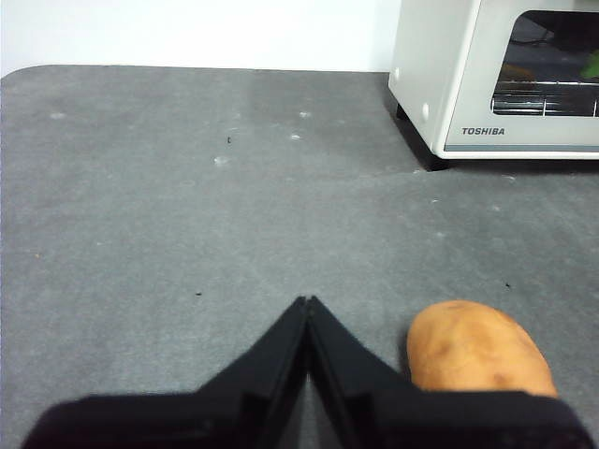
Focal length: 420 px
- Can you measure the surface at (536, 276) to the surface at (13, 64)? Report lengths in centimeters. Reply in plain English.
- Close to 78.9 cm.
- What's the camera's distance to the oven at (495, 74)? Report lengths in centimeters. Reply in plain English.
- Roughly 36.9 cm.
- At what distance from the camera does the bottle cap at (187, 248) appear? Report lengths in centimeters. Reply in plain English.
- This photo doesn't show any bottle cap.
